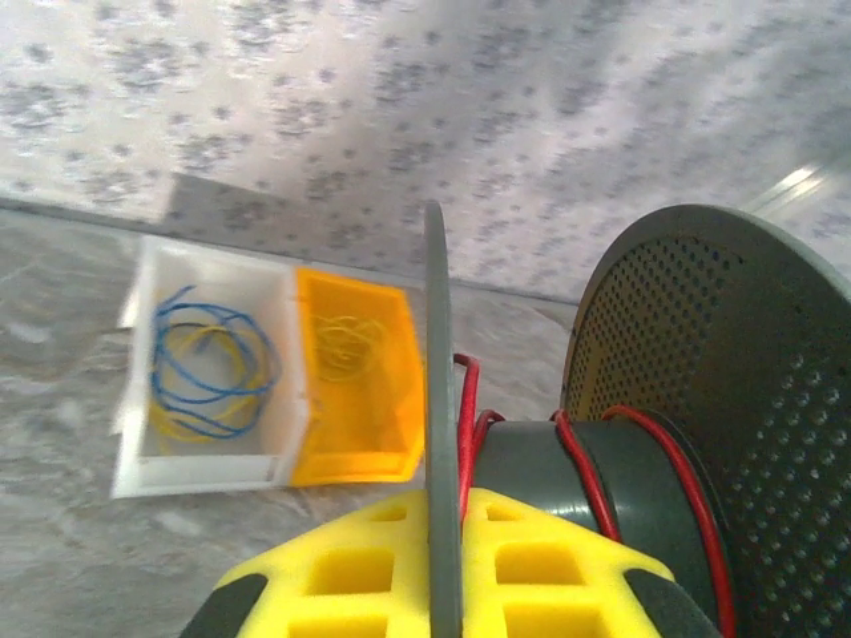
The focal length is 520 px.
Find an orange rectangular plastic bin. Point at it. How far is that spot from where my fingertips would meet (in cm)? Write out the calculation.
Where the fingertips would meet: pixel (439, 516), depth ~ 9.3 cm
Orange rectangular plastic bin: pixel (364, 435), depth ~ 50.9 cm
Forward = object depth - fingertip depth = 50.9 - 9.3 = 41.6 cm
Right of the fingertips ~ -6.7 cm
Down from the fingertips ~ 7.8 cm
Total distance = sqrt(forward**2 + right**2 + down**2) = sqrt(41.6**2 + (-6.7)**2 + 7.8**2) = 42.9 cm
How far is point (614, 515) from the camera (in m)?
0.114
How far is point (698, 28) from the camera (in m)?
0.461
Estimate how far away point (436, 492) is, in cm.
6.0
